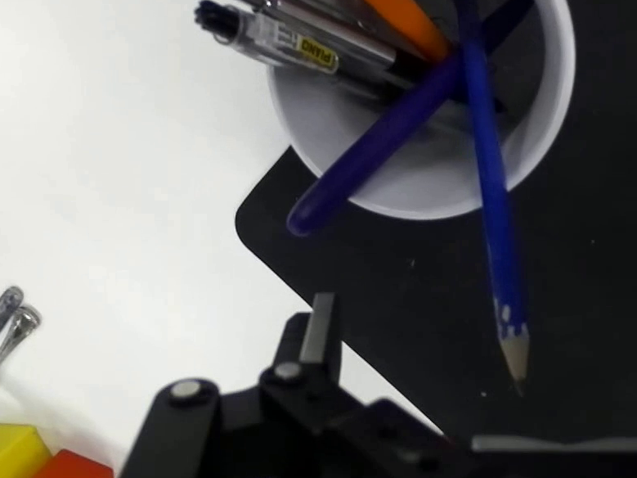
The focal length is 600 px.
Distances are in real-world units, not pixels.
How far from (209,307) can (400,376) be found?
127mm

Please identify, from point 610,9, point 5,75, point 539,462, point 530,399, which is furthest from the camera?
point 5,75

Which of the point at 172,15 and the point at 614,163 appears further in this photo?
the point at 172,15

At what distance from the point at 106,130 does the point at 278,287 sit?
0.431 ft

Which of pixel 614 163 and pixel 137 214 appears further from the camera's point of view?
pixel 137 214

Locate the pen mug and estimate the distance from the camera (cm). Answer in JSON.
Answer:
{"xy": [561, 59], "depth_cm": 14.9}

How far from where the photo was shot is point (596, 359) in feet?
0.957

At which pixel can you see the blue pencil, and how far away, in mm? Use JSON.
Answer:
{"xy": [491, 173], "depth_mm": 165}

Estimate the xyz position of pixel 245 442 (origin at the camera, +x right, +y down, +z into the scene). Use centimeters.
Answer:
(-1.3, 3.8, 11.1)

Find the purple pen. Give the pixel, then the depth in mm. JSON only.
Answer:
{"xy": [374, 146], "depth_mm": 185}

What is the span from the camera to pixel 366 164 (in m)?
0.183

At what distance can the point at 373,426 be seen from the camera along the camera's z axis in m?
0.092

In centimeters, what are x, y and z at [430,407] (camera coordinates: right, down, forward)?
(6.7, 10.0, 34.5)

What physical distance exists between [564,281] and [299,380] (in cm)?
21.0

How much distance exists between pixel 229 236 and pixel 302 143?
170mm

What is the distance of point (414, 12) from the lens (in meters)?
0.177

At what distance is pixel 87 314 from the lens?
0.427m

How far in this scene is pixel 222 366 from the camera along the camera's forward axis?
1.313ft

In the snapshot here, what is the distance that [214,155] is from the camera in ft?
1.093

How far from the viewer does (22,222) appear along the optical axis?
41.0 centimetres
